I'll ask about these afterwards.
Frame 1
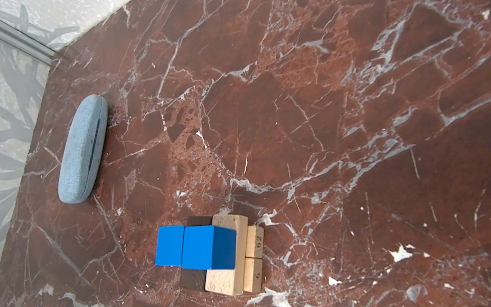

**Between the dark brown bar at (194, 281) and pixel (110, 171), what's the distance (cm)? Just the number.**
24.5

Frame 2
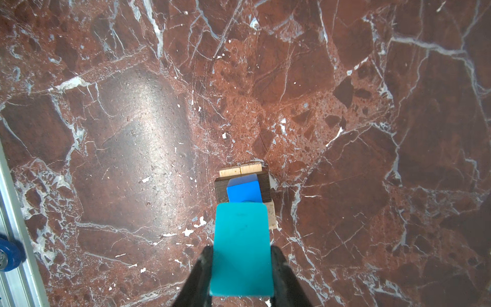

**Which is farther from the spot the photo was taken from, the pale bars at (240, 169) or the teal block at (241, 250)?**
pale bars

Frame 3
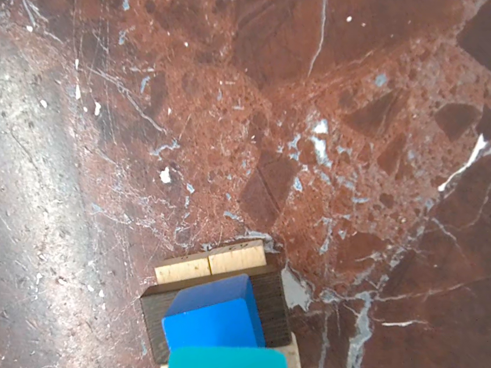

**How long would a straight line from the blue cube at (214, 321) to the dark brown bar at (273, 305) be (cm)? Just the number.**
3.7

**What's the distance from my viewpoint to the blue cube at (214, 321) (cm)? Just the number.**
12.6

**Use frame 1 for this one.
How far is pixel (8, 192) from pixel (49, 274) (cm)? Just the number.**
33.2

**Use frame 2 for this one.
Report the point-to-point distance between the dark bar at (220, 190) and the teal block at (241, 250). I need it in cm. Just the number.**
10.3

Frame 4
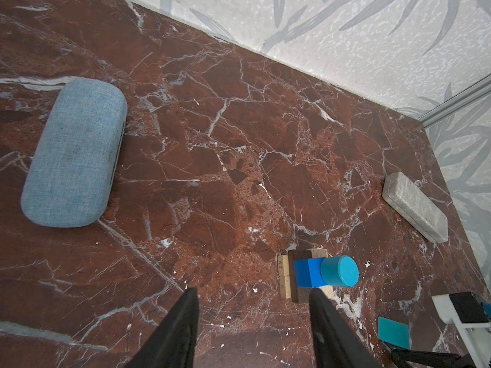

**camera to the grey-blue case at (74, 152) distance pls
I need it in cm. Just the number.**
20.9

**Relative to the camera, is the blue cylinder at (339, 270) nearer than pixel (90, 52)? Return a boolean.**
True

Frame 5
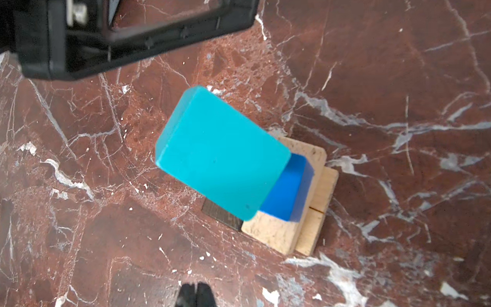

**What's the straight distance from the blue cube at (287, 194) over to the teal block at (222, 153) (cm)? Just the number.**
4.9

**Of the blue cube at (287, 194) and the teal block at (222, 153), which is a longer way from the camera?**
blue cube

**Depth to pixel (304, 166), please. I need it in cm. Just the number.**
13.1

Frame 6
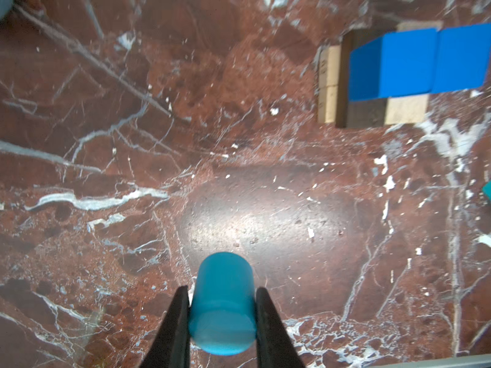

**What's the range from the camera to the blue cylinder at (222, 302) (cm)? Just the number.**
8.1

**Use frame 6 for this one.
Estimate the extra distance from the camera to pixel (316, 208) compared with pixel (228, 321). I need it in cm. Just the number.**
12.2

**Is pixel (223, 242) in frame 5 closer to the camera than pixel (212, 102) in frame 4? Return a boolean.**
True

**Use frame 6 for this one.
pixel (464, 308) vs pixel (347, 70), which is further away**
pixel (464, 308)

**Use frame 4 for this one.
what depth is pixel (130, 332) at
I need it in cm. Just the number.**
20.9

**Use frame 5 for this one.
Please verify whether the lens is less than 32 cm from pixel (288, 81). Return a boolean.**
True

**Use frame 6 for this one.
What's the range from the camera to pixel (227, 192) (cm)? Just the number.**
18.8

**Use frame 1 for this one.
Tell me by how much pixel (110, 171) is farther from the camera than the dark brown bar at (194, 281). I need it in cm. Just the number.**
17.5

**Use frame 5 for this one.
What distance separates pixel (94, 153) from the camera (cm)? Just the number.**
26.5

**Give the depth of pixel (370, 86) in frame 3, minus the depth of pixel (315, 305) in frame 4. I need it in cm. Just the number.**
9.7

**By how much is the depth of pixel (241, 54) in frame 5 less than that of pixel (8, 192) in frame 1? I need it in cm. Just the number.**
42.3

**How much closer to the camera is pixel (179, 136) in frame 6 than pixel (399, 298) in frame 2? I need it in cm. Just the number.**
5.4

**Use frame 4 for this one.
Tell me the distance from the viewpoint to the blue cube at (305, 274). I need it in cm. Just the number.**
24.3

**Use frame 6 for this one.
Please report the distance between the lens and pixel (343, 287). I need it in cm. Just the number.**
23.1

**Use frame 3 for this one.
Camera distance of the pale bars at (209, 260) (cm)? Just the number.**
17.1

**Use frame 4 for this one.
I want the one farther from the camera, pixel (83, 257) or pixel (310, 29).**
pixel (310, 29)

